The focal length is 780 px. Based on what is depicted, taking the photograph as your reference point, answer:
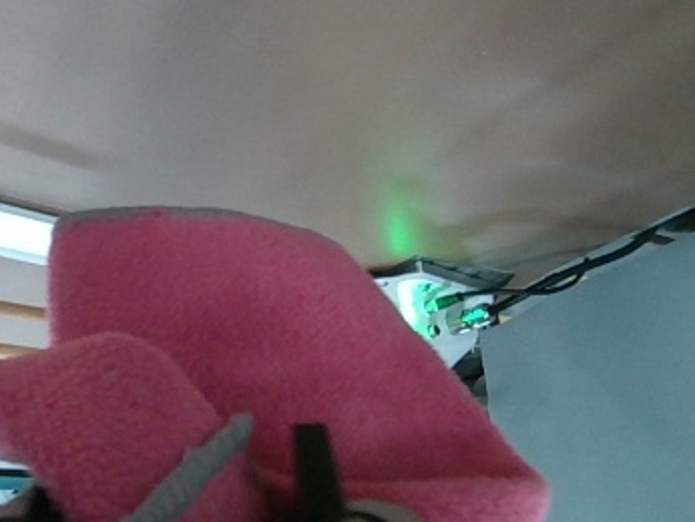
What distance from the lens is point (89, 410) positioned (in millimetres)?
134

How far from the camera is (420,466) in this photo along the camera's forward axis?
0.563 feet

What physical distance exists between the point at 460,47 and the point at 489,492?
18.22 inches

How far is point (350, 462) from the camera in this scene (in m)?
0.167

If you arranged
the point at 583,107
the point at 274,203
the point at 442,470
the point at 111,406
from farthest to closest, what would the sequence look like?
the point at 274,203
the point at 583,107
the point at 442,470
the point at 111,406

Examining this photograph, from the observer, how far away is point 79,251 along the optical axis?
190 mm

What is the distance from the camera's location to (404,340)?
0.197 metres

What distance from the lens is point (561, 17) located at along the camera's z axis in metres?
0.554

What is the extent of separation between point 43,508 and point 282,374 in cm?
6.4

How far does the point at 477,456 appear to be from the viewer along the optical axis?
0.177 meters

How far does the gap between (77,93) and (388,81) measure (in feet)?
0.801

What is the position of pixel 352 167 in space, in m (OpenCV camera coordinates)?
(0.004, -0.089, 0.735)

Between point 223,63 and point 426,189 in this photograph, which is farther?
point 426,189

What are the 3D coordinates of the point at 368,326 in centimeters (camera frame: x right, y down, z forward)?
(0.5, 1.6, 19.5)

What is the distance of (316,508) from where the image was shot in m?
0.129

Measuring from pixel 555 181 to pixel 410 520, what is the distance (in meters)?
0.710

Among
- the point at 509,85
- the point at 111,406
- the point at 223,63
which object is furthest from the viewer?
the point at 509,85

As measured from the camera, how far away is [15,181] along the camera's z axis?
69.8cm

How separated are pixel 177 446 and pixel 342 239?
2.488 ft

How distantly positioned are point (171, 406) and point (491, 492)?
0.217 ft

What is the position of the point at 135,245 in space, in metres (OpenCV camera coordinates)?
(-0.054, -0.004, 0.194)

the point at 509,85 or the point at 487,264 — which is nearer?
the point at 509,85

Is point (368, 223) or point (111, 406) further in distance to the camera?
point (368, 223)
